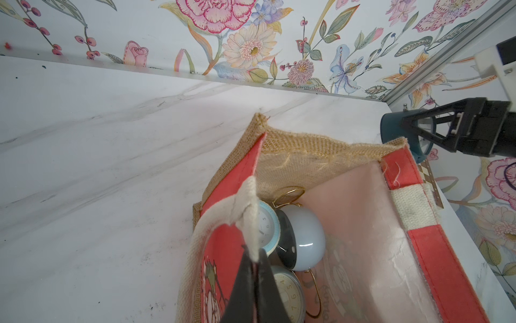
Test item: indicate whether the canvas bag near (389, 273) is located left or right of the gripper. Right.
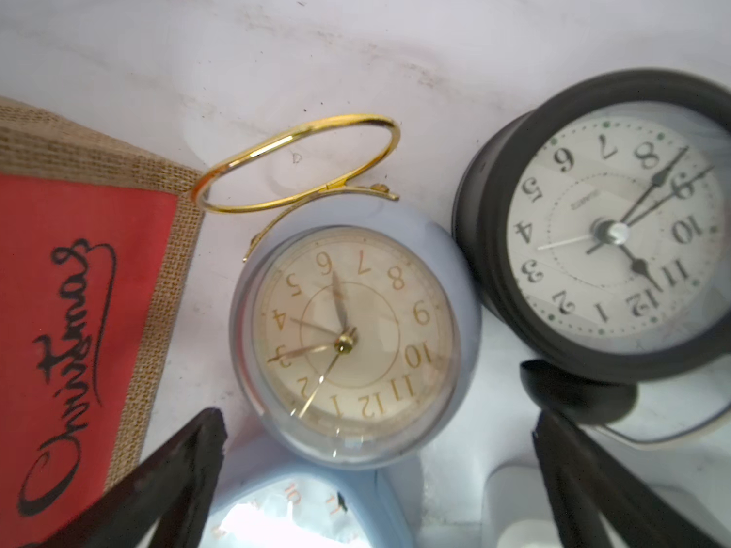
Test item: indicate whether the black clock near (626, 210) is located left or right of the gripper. Right.
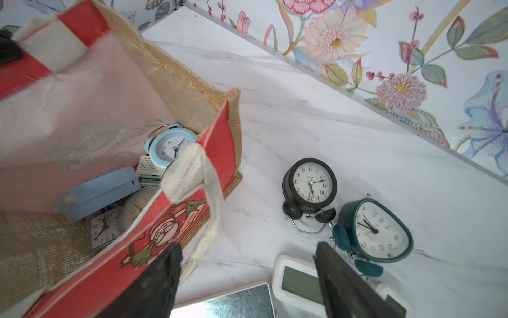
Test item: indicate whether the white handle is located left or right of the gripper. Left.
